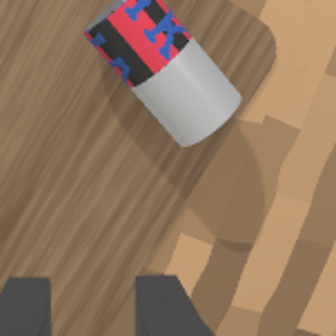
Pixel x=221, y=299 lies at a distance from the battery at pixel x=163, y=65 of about 9.9 centimeters.
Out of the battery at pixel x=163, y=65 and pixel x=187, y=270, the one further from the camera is pixel x=187, y=270.
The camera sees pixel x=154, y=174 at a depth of 27.9 centimeters.
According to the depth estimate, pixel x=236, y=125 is 27.8 centimeters from the camera.
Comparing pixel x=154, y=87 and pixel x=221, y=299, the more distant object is pixel x=221, y=299.
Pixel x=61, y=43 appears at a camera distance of 26.2 centimeters.
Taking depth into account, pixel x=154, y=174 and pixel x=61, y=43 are 5.7 centimeters apart.
